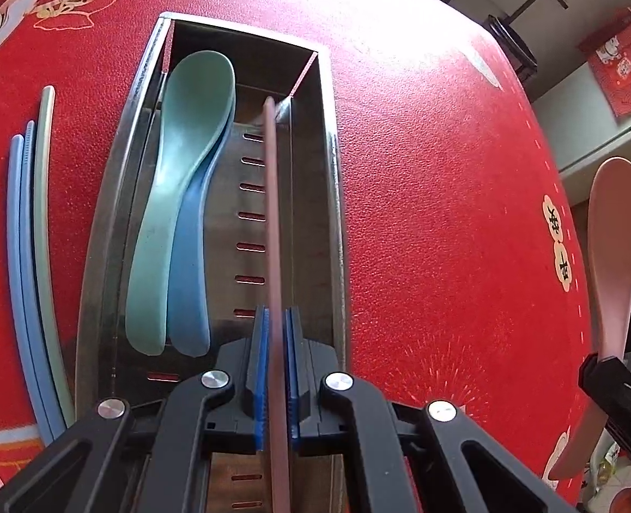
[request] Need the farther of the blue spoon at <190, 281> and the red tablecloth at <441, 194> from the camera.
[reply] the red tablecloth
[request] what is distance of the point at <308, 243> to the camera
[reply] 15.2 cm
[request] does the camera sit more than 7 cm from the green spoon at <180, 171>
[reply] yes
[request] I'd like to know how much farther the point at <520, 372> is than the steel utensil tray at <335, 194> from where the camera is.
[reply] 9.0 cm
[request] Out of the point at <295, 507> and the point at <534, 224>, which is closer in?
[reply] the point at <295, 507>
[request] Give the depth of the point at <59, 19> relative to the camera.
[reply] 13.5 cm
